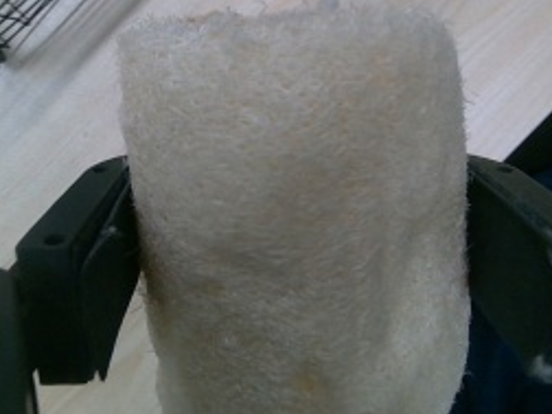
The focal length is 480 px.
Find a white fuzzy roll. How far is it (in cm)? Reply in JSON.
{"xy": [294, 128], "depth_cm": 6.6}
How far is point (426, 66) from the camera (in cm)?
7.1
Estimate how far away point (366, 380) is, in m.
0.08
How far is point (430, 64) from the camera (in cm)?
7.2
